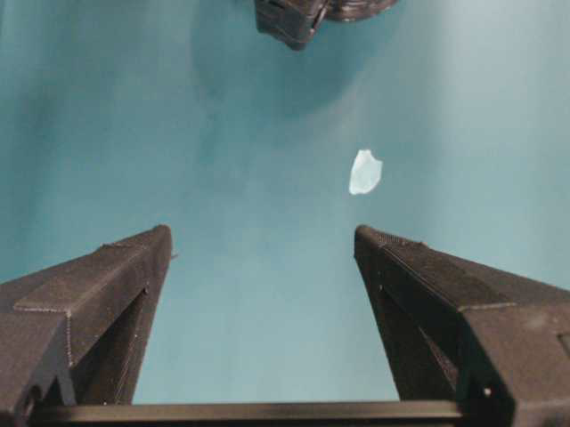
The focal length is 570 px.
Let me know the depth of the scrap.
Roughly 0.234 m.
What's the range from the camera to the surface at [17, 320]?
Roughly 0.092 m.
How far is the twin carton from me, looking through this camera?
Not visible.
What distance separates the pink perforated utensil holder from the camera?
Not in this picture.
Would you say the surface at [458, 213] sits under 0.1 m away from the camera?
No.
